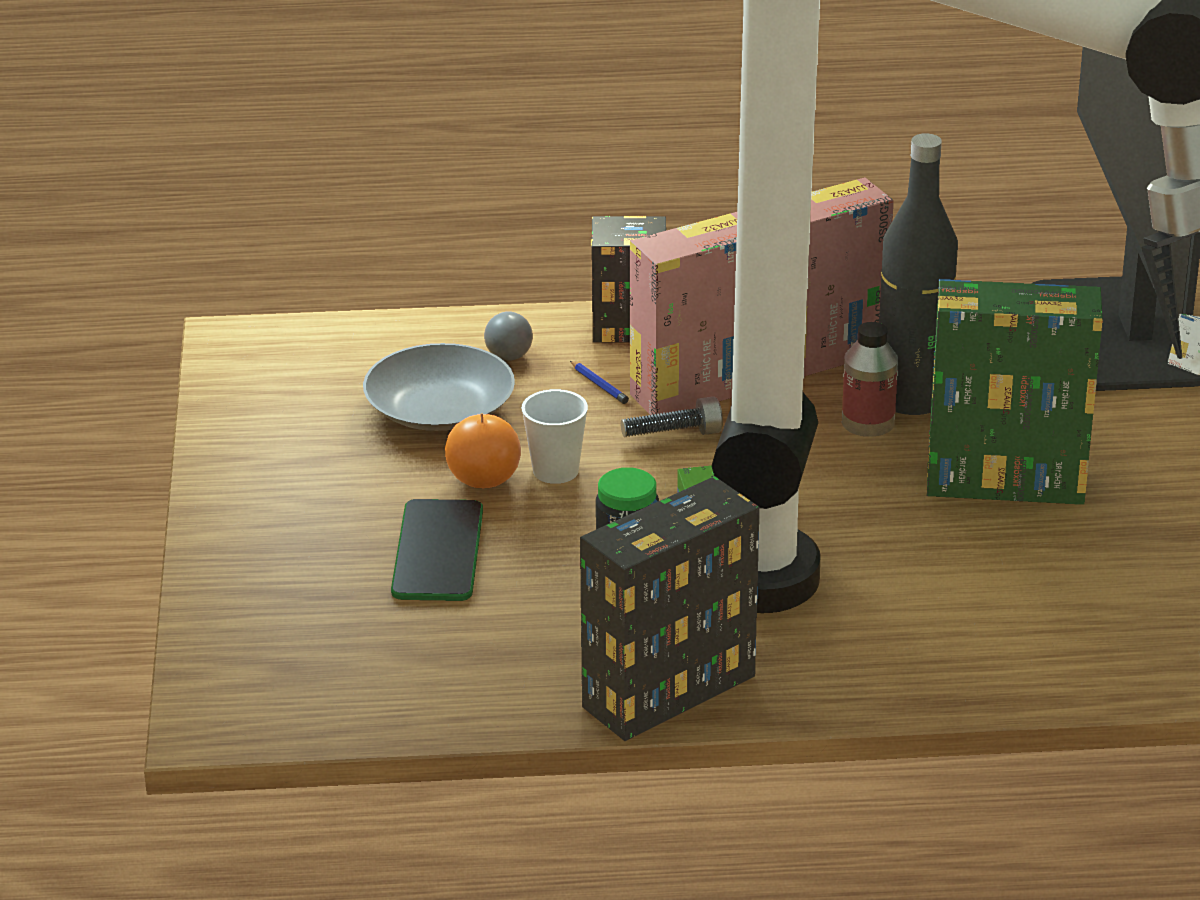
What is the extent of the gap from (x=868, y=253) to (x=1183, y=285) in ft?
1.174

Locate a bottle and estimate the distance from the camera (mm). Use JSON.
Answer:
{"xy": [870, 383], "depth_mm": 3120}

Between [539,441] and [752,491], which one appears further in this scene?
[539,441]

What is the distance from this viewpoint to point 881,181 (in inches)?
194.63

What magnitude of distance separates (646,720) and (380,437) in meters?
0.552

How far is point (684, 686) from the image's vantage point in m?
2.764

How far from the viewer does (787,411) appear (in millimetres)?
2808

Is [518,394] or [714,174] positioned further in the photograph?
[714,174]

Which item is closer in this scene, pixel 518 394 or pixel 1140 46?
pixel 1140 46

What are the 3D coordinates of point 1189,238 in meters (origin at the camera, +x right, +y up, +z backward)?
(0.571, 0.205, -2.973)

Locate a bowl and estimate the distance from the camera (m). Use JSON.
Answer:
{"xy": [438, 385], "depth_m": 3.236}

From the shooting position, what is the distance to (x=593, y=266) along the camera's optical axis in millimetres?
3260

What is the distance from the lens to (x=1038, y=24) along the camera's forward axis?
256.9 centimetres

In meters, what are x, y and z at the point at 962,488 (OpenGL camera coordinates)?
(0.361, -0.038, -3.055)

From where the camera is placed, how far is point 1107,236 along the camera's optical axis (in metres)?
4.790

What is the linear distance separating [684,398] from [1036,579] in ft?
1.465

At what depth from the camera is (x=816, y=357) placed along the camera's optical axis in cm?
324.7

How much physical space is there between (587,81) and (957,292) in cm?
235.1

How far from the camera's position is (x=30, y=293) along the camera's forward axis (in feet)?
15.313
